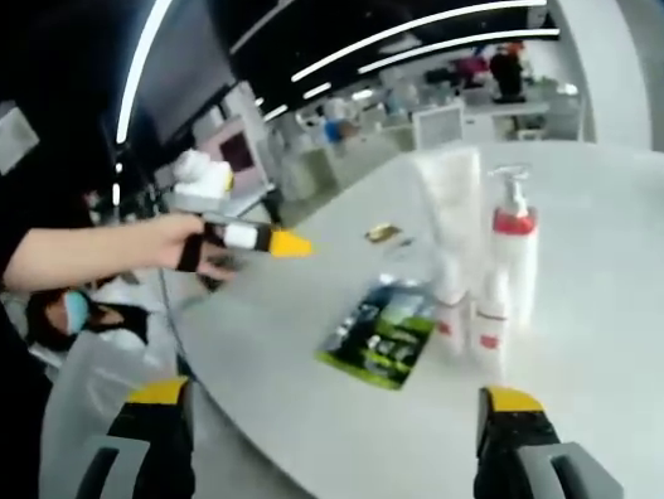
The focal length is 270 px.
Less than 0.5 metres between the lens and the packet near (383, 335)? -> Yep.
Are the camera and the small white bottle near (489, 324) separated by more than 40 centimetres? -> Nope.
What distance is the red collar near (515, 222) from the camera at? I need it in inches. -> Its depth is about 6.9 inches.
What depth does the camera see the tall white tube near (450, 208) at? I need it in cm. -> Roughly 21.3 centimetres.
